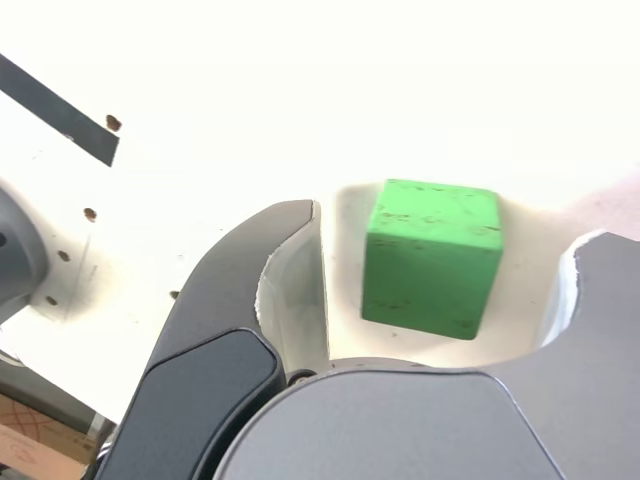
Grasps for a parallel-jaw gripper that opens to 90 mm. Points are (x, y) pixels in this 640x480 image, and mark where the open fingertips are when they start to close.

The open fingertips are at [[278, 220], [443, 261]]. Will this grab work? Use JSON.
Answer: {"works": false, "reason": "finger_hits_object"}

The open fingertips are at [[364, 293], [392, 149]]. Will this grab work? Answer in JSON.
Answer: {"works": true}

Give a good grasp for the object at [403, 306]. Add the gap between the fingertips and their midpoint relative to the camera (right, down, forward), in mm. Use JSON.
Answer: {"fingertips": [[348, 227], [517, 253]], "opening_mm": 64, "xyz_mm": [43, 0, 150]}

